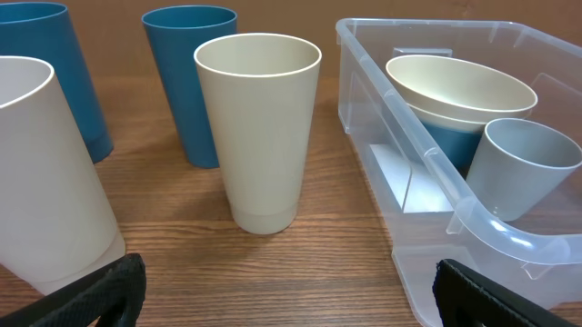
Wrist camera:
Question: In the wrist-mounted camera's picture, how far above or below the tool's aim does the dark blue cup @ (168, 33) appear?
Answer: Up 6.3 centimetres

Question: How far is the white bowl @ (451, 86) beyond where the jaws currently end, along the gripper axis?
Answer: Approx. 35.4 centimetres

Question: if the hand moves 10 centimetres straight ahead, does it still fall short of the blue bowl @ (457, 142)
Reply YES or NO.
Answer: YES

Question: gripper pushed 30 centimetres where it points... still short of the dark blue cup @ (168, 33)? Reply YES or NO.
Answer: NO

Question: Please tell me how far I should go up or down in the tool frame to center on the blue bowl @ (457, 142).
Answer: Down 4.6 centimetres

